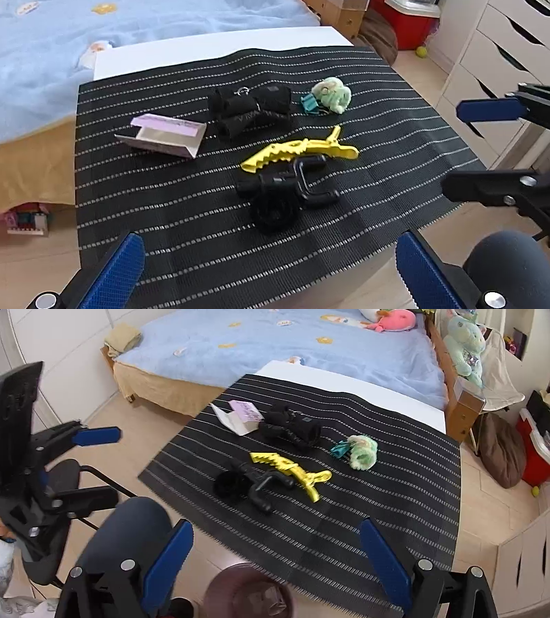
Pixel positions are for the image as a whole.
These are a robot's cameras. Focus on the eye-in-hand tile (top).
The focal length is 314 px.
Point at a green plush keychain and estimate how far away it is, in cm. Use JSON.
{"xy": [332, 96], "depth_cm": 33.2}
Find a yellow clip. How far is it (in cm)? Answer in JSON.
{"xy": [298, 152], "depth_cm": 27.7}
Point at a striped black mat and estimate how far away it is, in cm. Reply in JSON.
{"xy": [185, 242], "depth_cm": 21.9}
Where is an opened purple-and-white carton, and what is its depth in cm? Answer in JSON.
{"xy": [165, 136], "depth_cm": 26.7}
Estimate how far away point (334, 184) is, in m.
0.27
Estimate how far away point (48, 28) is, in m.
0.56
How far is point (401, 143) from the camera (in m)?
0.33
